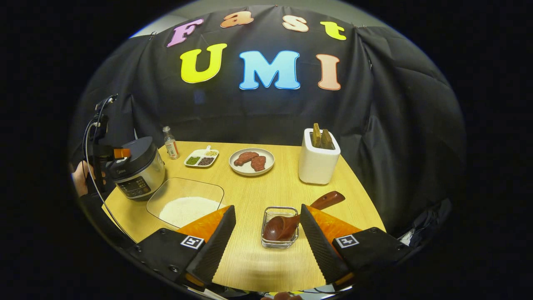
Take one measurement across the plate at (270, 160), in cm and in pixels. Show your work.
Physical span ≈ 20.4 cm
Edge pixels: (229, 163), (274, 160)
Span in pixels = √((274 - 229)² + (163 - 160)²) = 45 px
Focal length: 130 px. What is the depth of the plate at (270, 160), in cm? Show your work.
Distance from the camera = focal length × physical span / span in pixels = 130 × 20.4 / 45 = 58.9 cm
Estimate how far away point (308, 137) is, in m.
0.488
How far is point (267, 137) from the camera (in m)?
0.840
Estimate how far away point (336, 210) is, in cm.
34.2
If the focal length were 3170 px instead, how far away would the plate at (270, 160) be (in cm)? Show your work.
Distance from the camera = focal length × physical span / span in pixels = 3170 × 20.4 / 45 = 1437.1 cm
